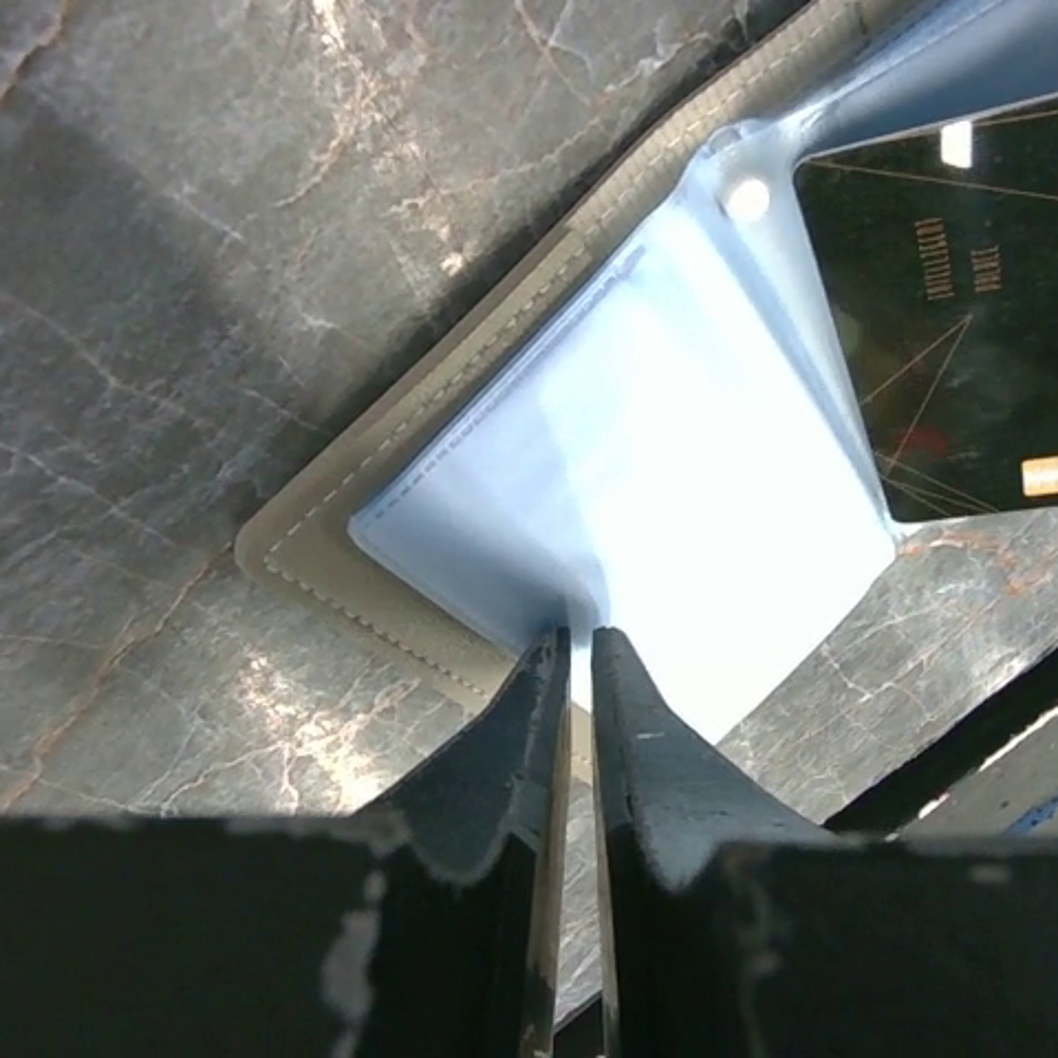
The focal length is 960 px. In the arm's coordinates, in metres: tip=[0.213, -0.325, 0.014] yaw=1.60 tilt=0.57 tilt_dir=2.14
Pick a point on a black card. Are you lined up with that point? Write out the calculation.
Black card: at (1012, 219)
Spot straight below the gripper: (551, 618)
Offset right in the picture ≈ 0.058 m
Offset up in the picture ≈ 0.062 m
Picture right, in the arm's axes = (cos(yaw), sin(yaw)) = (cos(1.60), sin(1.60)) = (-0.029, 1.000)
Picture up, in the arm's axes = (-sin(yaw), cos(yaw)) = (-1.000, -0.029)
Move = offset right × picture right + offset up × picture up = 0.058 × (-0.029, 1.000) + 0.062 × (-1.000, -0.029) = (-0.064, 0.056) m
New position = tip + move = (0.213, -0.325) + (-0.064, 0.056) = (0.149, -0.269) m
Length of the move = √((-0.064)² + 0.056²) = 0.085 m
Lined up (within 0.02 m)? 0.085 ≥ 0.02, so no
